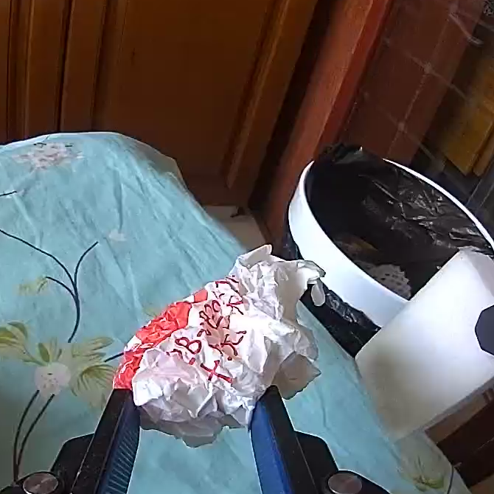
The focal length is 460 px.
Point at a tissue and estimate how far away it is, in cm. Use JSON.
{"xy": [197, 367], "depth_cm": 10.9}
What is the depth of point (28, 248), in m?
0.278
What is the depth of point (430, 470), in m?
0.218
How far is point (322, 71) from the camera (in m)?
0.827
